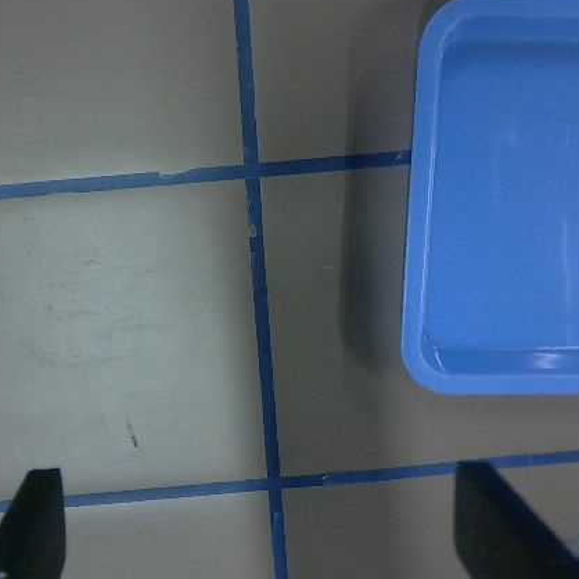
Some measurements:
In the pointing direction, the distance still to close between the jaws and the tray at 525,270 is 0.302 m.
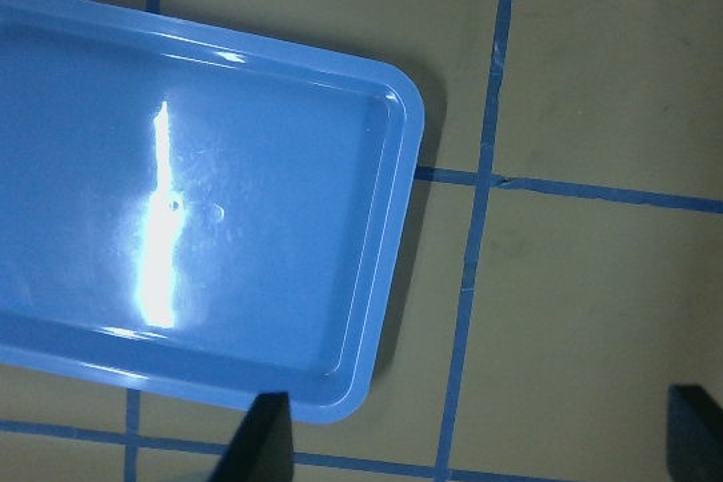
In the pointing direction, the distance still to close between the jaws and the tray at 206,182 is 0.297 m.
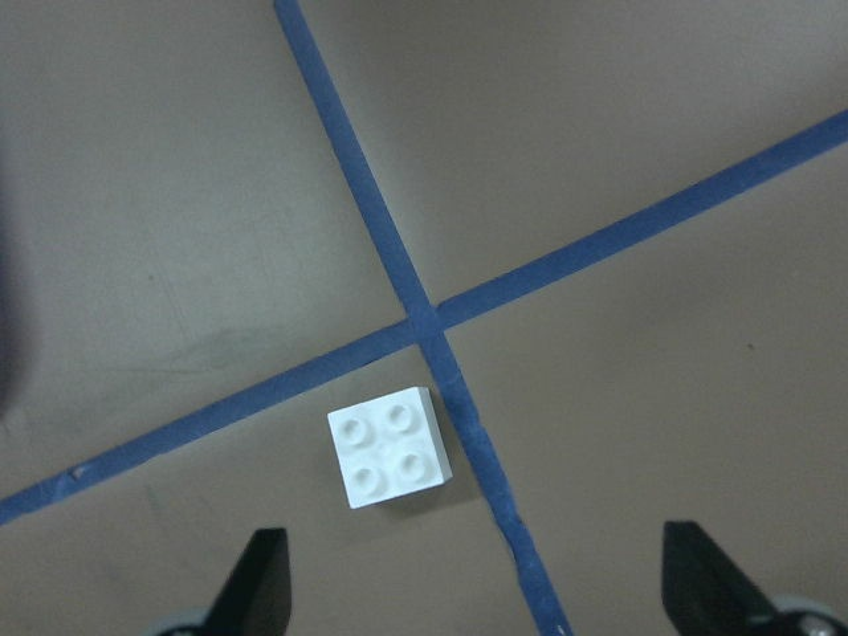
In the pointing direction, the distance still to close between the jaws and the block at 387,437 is 0.039 m.
